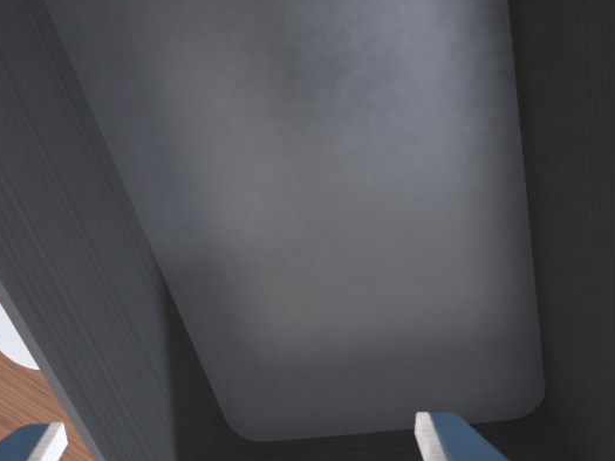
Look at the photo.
Q: Guess how far the bin @ (306,192) is from the lens. Report lengths in inches. Roughly is fine.
A: 9
Q: depth of the spot at pixel (451,172)
Report lengths in inches. Roughly is fine.
A: 8
Q: What's the z-distance of the spot at pixel (424,235) from the camera, in inches? Roughly is fine.
A: 9
Q: Please give distance of the spot at pixel (414,123) from the bin @ (306,192). Report lengths in inches. Roughly is fine.
A: 2
Q: What is the distance between the camera and the spot at pixel (414,123), in inches? Roughly is fine.
A: 8
Q: Give me the range from the camera to the spot at pixel (142,171). Report lengths in inches. Roughly is fine.
A: 9
Q: In this picture, how far from the camera is the spot at pixel (464,185), in inches? Roughly is fine.
A: 8
Q: Estimate the distance that separates the spot at pixel (142,171) and the spot at pixel (451,172). Report lengths in inches. Roughly is fine.
A: 6
